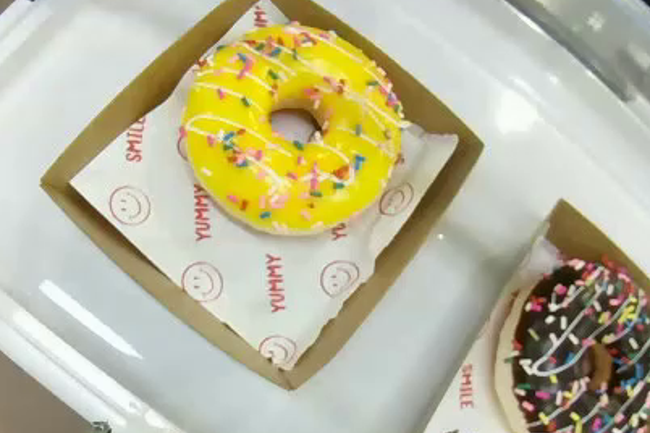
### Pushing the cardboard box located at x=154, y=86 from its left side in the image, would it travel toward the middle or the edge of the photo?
the middle

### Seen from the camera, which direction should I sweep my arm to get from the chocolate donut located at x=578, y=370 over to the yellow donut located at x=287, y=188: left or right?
left

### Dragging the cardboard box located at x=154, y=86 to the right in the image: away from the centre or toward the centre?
toward the centre

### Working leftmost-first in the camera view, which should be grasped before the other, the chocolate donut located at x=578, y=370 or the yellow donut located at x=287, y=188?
the yellow donut

